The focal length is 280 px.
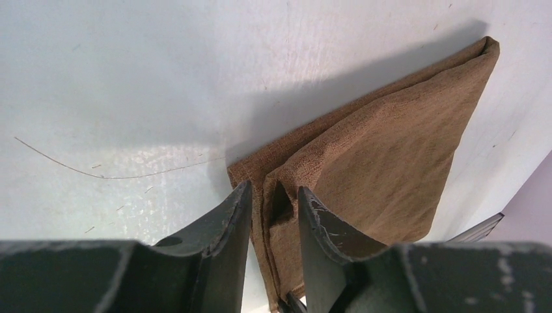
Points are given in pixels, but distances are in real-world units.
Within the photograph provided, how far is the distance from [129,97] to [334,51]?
111 mm

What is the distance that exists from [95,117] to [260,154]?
0.088 metres

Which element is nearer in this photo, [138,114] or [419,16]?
[138,114]

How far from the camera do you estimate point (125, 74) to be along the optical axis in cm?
11.4

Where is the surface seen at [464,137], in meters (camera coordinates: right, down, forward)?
(0.223, -0.025, 0.331)

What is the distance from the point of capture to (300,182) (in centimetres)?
16.9

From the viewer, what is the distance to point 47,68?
0.327ft

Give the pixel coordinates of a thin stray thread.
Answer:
[104,177]

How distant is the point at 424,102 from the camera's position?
8.25 inches

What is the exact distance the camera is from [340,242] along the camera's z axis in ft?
0.244

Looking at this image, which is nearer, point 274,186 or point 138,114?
point 138,114

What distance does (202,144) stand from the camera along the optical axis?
15.1cm

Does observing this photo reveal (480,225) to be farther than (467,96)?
Yes

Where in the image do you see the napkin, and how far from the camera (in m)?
(390, 150), 0.244 m

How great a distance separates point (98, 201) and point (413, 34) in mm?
215

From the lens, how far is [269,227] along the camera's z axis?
0.204 metres

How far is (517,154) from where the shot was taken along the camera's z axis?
1.612ft

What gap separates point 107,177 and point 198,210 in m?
0.058

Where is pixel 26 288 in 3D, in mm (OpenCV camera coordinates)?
(-28, 14, 31)
